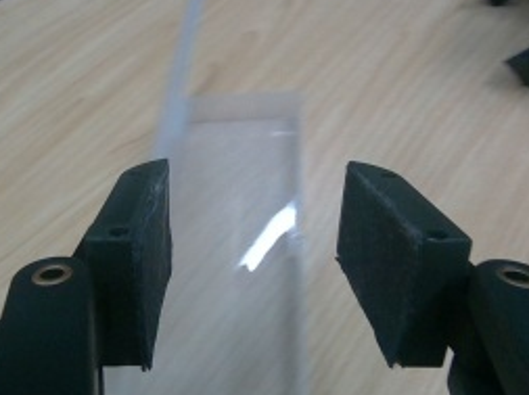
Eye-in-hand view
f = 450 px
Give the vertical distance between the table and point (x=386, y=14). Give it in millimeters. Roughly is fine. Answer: Its height is 0 mm.
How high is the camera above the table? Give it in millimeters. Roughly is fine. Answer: The camera is at 198 mm.
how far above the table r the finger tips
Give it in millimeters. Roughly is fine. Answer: The tips are 103 mm up.
